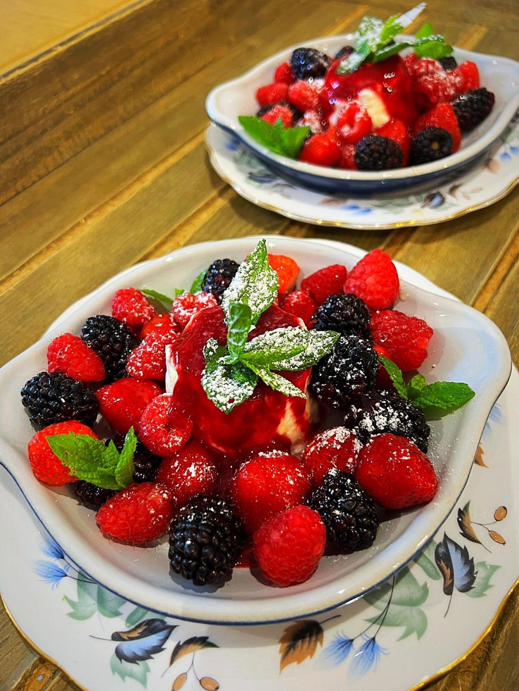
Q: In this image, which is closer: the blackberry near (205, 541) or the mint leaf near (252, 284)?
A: It looks like the blackberry is nearer.
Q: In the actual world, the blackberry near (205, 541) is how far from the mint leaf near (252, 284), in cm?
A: Straight line: 8.9 cm.
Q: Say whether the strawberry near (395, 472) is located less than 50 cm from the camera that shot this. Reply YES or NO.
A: YES
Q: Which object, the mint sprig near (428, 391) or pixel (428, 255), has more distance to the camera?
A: Pixel (428, 255) is farther.
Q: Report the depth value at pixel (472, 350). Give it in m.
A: Pixel (472, 350) sits about 0.281 m away.
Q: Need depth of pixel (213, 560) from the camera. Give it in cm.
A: It's 23.0 cm away.
